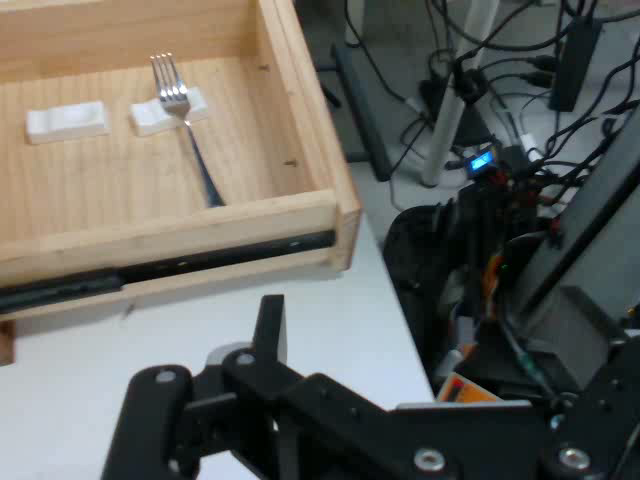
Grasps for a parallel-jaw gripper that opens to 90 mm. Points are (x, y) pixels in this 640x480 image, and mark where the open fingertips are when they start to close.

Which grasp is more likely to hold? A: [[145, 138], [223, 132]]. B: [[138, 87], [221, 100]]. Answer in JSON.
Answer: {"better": "B", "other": "slips"}

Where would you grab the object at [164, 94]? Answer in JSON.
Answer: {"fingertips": [[141, 97], [216, 91]]}

